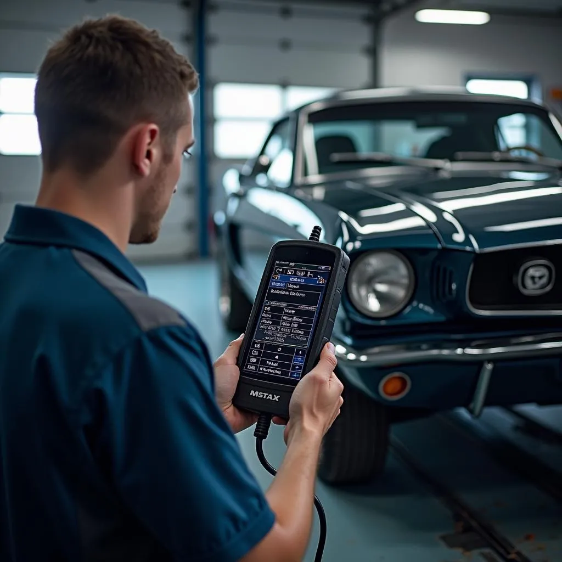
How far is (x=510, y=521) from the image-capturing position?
7.72 ft

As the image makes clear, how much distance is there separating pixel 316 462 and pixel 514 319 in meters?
1.46

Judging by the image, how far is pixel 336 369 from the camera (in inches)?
97.2

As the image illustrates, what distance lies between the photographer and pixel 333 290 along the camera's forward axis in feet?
4.47

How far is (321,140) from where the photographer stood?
11.7 feet

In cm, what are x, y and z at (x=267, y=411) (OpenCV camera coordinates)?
(-3, 25, 130)

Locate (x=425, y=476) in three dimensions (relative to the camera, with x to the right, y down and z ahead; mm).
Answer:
(578, 785, 2723)

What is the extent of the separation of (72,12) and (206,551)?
996cm

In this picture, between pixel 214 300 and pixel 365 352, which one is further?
pixel 214 300

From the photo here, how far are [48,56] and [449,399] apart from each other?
1.71 metres

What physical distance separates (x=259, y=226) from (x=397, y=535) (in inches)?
67.4

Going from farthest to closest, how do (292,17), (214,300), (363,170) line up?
1. (292,17)
2. (214,300)
3. (363,170)

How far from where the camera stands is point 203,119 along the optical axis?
10062 millimetres

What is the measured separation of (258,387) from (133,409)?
560 millimetres

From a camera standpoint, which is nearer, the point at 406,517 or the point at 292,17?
the point at 406,517

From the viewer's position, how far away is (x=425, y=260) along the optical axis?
228 cm

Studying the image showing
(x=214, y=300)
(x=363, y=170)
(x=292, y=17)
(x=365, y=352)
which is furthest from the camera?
(x=292, y=17)

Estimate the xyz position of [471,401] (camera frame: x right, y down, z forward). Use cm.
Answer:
(63, 40, 223)

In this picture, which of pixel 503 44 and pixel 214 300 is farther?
pixel 503 44

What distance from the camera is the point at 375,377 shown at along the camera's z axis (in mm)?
2184

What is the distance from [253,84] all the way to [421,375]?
888 cm

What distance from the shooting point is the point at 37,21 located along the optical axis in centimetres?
925

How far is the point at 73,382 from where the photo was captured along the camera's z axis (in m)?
0.77
